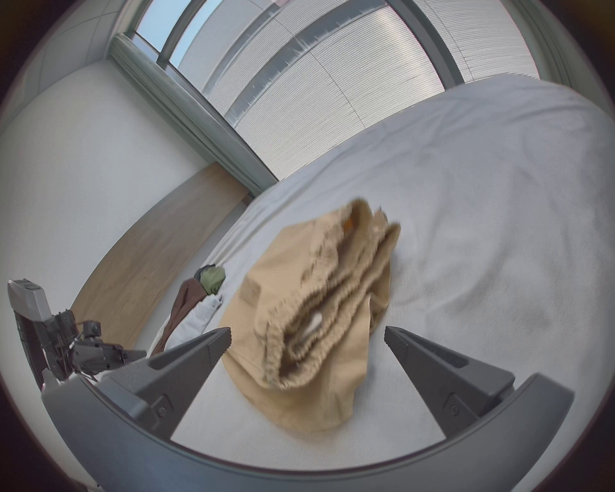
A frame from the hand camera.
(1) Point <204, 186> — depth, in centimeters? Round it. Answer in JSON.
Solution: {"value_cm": 106}
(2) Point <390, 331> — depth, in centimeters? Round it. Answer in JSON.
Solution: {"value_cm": 8}
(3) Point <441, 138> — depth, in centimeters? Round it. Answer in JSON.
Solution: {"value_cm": 23}
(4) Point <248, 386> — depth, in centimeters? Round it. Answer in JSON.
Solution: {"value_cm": 14}
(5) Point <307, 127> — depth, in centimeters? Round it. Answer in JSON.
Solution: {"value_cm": 96}
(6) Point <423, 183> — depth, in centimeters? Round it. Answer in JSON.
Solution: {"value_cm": 20}
